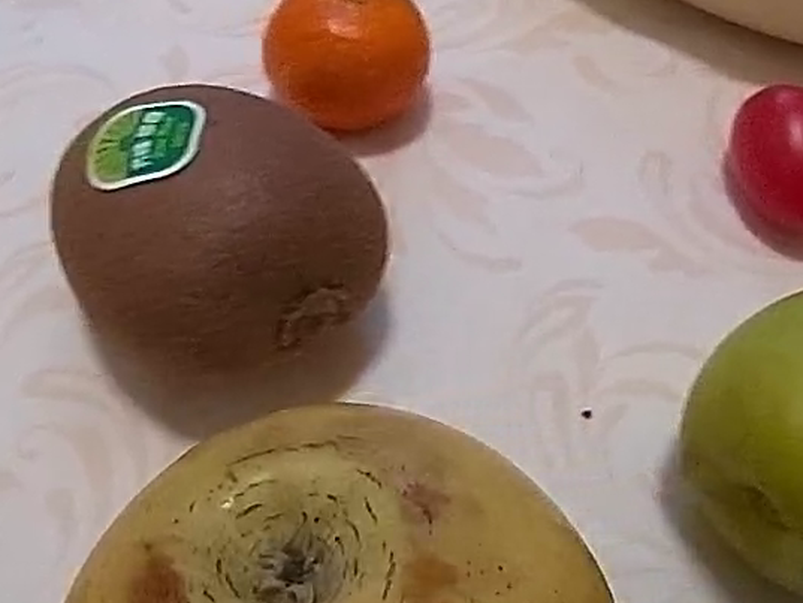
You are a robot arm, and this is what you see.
width across the kiwi at (x=216, y=234) ... 51 mm.
est. distance the red fruit at (x=790, y=147) to the kiwi at (x=216, y=234) ... 124 mm.
the red fruit at (x=790, y=147) depth (from camera) ... 175 mm.
